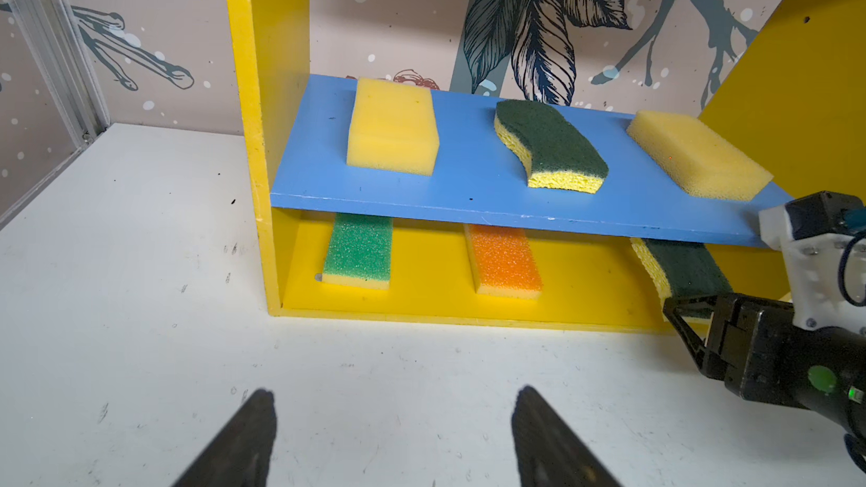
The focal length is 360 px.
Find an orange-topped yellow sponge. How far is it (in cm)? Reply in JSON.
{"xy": [504, 269], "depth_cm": 38.1}
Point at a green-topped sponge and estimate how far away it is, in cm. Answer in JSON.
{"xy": [563, 164], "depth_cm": 28.7}
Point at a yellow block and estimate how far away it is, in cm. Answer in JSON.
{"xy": [707, 166], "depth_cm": 31.3}
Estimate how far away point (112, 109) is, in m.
0.553
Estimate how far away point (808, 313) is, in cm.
24.7
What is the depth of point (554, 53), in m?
0.543
